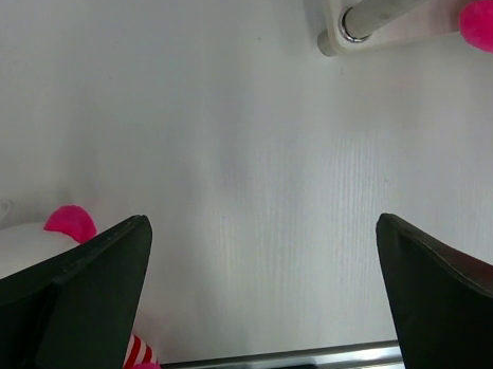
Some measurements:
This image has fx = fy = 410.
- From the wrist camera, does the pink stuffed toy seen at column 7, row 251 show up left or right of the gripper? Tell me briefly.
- Looks like left.
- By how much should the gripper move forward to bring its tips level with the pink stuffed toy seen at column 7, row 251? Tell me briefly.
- Roughly 2.3 inches.
